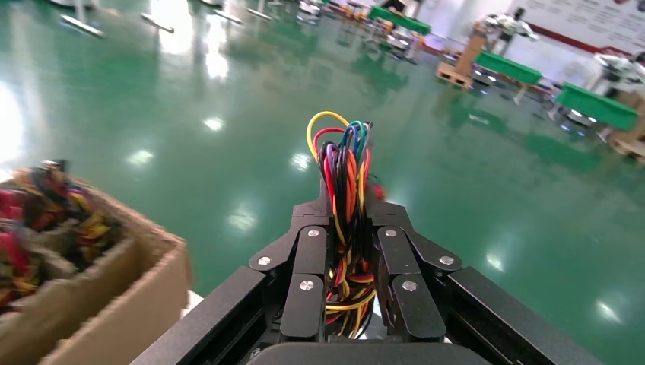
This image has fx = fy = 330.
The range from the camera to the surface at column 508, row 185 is 10 feet.
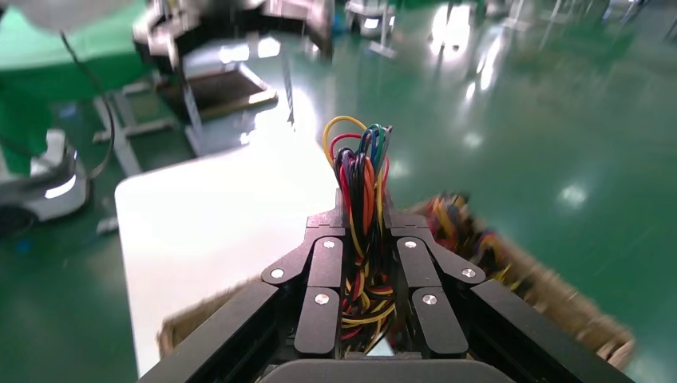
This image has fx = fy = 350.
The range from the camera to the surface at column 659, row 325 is 4 feet.
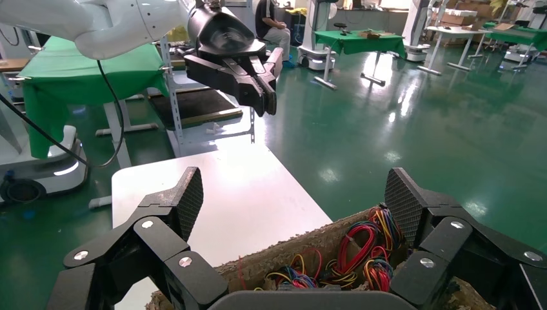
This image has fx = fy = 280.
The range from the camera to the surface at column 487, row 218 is 6 feet.
